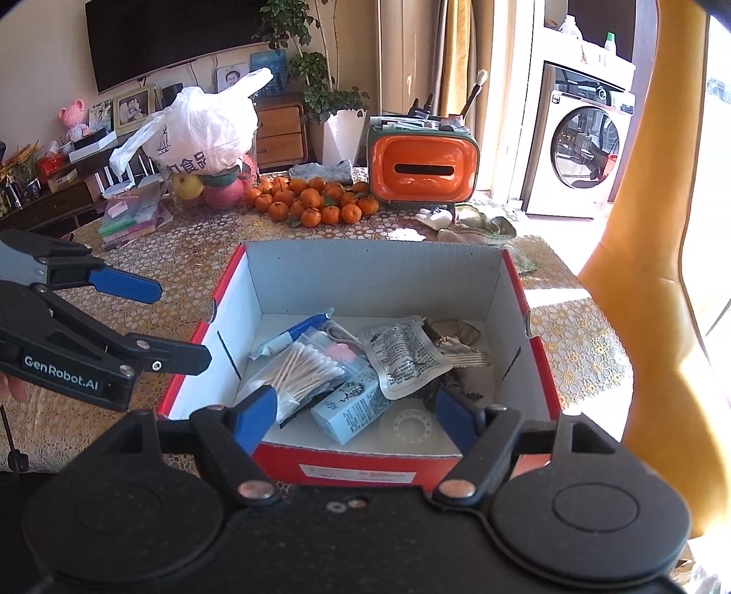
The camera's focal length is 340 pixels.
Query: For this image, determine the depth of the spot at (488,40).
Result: The distance from the camera to the spot at (488,40) is 100.6 cm.
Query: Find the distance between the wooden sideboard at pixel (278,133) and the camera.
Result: The distance from the camera to the wooden sideboard at pixel (278,133) is 152.4 cm.
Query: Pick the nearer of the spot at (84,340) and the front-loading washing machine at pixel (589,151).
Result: Of the spot at (84,340) and the front-loading washing machine at pixel (589,151), the camera is closer to the spot at (84,340).
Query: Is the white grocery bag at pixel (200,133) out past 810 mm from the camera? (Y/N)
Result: N.
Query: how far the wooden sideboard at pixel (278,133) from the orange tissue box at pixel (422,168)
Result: The distance from the wooden sideboard at pixel (278,133) to the orange tissue box at pixel (422,168) is 129.9 cm.
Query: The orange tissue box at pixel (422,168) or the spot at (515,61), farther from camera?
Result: Of the orange tissue box at pixel (422,168) and the spot at (515,61), the one farther from the camera is the spot at (515,61).
